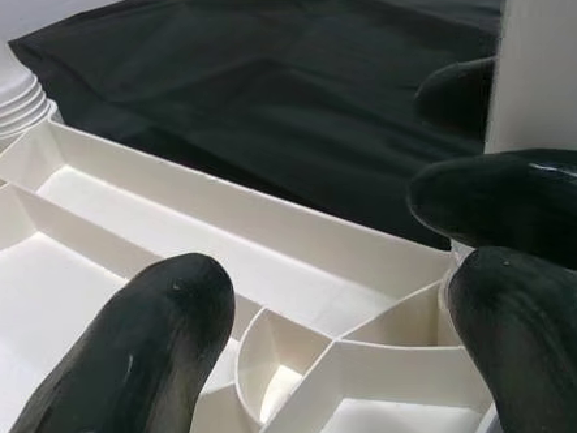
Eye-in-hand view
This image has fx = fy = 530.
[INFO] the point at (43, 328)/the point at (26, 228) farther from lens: point at (26, 228)
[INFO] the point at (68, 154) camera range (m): 0.32
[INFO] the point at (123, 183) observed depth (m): 0.30
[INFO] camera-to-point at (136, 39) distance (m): 0.46
